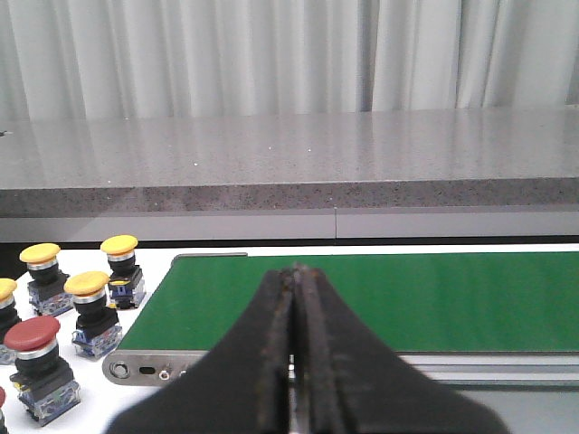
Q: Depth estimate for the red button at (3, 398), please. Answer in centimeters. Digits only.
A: 34.3
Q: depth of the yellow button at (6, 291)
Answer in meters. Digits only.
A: 0.405
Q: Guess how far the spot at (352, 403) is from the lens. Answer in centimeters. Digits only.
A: 6.0
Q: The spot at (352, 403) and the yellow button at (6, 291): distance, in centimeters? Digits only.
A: 43.9
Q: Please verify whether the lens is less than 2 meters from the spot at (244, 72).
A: yes
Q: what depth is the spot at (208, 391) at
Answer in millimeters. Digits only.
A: 63
